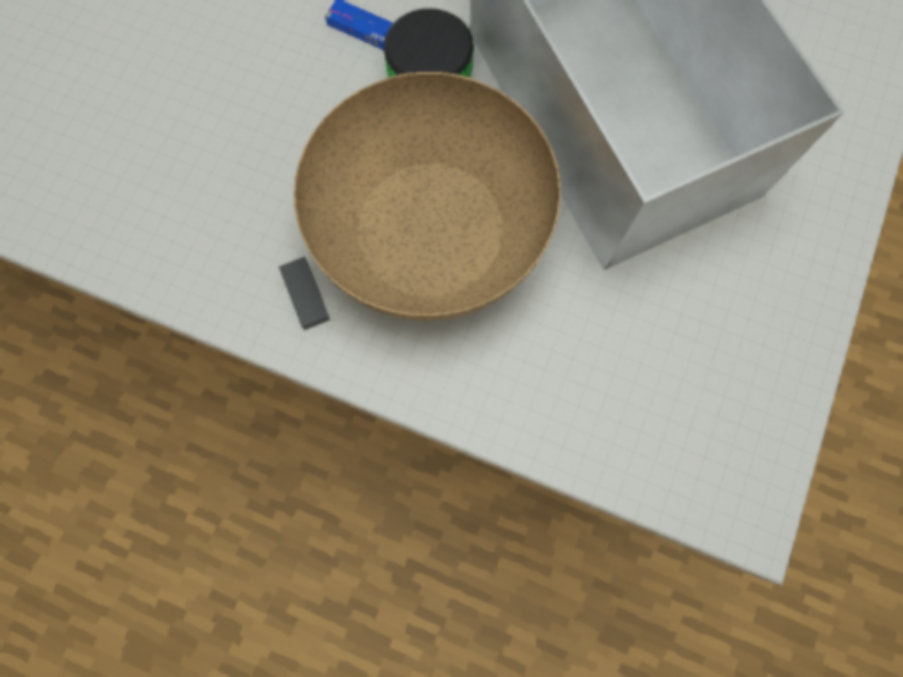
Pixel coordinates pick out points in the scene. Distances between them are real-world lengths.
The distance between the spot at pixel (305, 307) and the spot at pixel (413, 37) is 27 centimetres.
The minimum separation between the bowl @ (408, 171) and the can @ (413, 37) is 3 centimetres.
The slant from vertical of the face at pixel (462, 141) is 38°.
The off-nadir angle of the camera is 15°.
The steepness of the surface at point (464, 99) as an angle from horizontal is 74°.
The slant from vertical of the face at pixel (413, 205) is 90°.
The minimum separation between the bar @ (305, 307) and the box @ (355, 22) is 23 centimetres.
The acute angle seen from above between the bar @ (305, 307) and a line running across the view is 67°.
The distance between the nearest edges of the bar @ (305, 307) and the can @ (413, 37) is 19 centimetres.
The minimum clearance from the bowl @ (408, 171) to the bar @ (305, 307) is 3 centimetres.
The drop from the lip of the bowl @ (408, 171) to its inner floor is 8 centimetres.
